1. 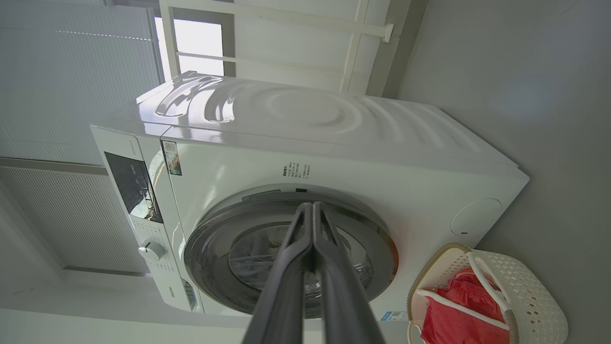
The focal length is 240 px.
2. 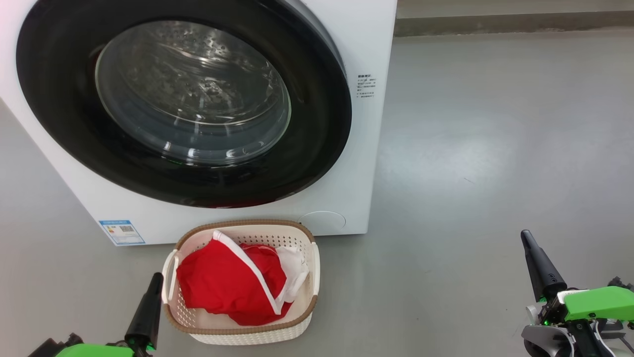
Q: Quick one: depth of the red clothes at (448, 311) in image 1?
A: 476 mm
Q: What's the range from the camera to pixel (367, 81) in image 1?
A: 1249 mm
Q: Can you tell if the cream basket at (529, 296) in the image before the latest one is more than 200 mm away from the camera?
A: yes
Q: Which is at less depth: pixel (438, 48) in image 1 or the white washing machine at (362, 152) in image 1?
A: the white washing machine at (362, 152) in image 1
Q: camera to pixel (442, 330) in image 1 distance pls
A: 486 mm
